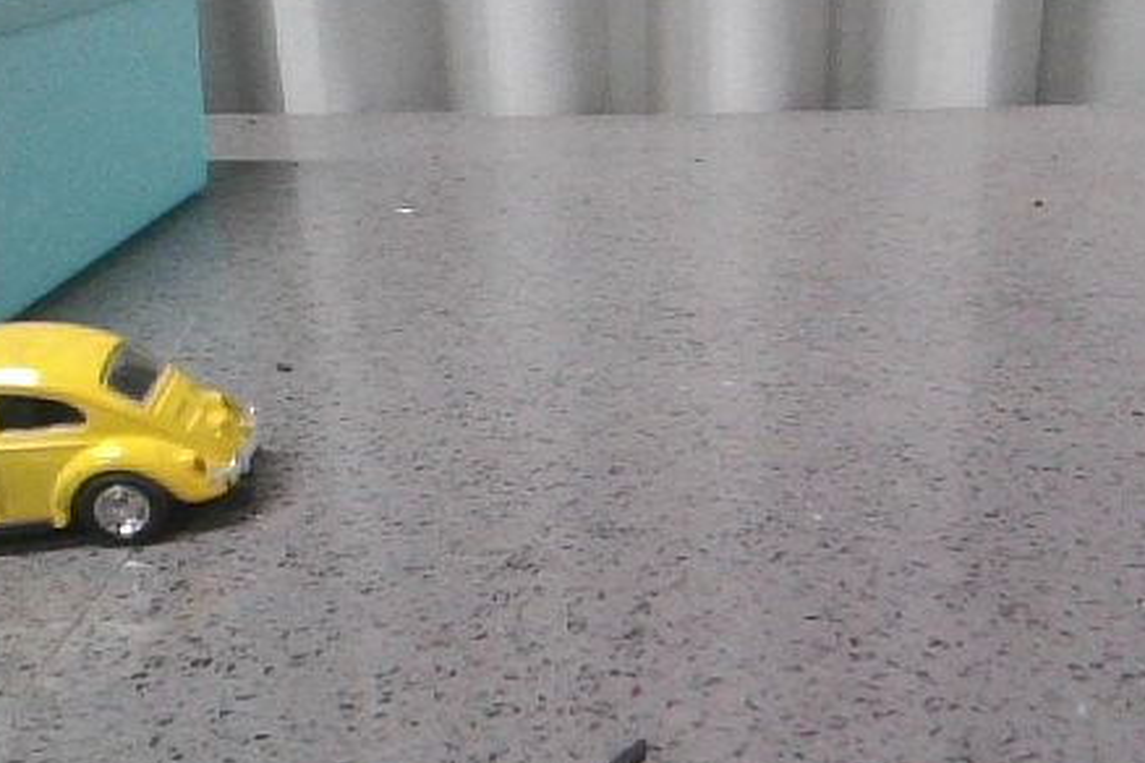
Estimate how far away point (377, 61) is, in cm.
74.3
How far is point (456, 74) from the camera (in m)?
0.801
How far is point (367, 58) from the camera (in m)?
0.736
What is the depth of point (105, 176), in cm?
47.2
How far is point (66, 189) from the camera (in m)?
0.442
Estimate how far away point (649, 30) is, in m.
0.783
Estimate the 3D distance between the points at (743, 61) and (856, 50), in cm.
10.5
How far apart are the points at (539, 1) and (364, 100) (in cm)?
12.0
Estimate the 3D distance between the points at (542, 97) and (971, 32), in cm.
23.9
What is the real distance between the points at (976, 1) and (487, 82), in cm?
27.4
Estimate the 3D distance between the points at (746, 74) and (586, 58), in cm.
9.9
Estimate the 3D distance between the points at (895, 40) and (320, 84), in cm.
32.8
